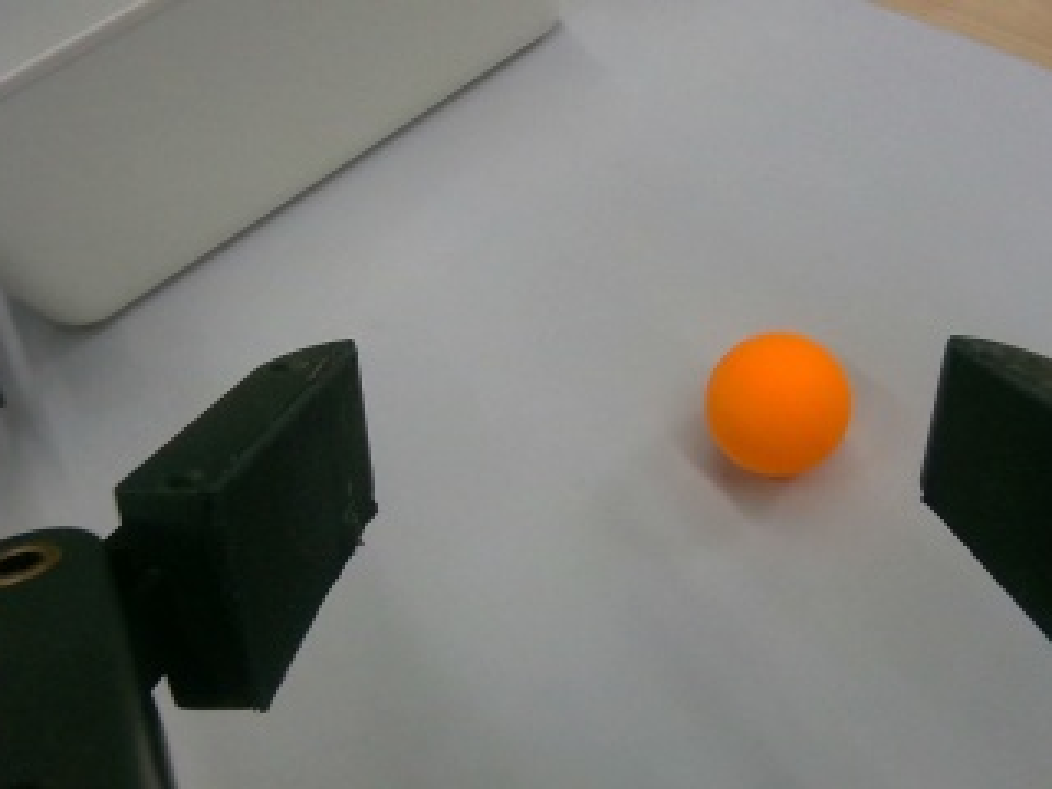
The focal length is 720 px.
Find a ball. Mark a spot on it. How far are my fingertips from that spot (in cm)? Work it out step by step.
Where the fingertips would meet: at (653, 435), depth ≈ 11.2 cm
Ball: at (777, 402), depth ≈ 19.1 cm
Ahead = object depth − fingertip depth = 19.1 − 11.2 = 7.9 cm
Right of the fingertips ≈ 3.9 cm
Down from the fingertips ≈ -0.4 cm
Distance = √(ahead² + right² + down²) = √(7.9² + 3.9² + (-0.4)²) = 8.8 cm
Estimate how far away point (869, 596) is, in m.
0.191
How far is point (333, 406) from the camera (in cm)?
8.7
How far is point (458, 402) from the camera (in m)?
0.245
